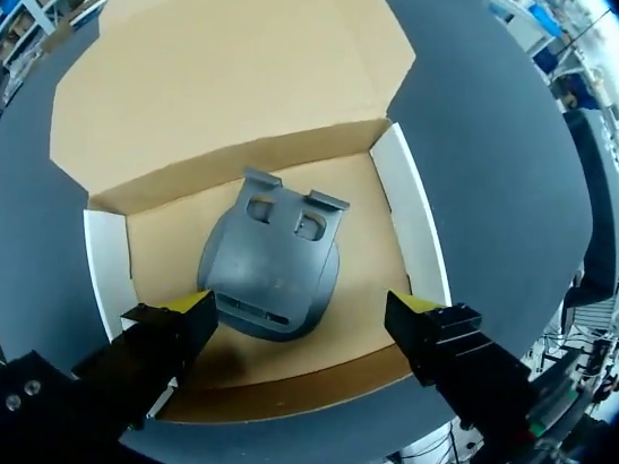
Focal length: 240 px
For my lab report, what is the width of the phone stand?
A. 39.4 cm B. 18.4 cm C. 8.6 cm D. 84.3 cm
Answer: C. 8.6 cm
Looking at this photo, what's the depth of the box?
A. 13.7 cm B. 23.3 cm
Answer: A. 13.7 cm
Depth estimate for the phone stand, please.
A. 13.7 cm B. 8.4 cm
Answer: A. 13.7 cm
